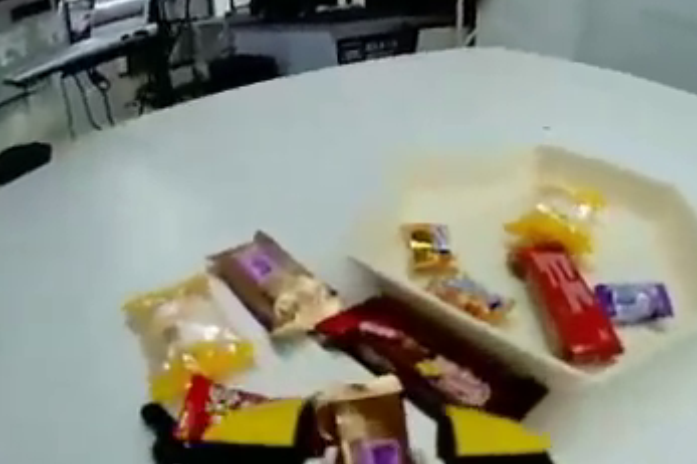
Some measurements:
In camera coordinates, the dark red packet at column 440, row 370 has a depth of 15.0 cm.
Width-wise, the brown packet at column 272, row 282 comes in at 3.4 cm.
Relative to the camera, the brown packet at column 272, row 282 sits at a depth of 19.9 cm.
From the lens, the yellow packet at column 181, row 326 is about 17.0 cm away.
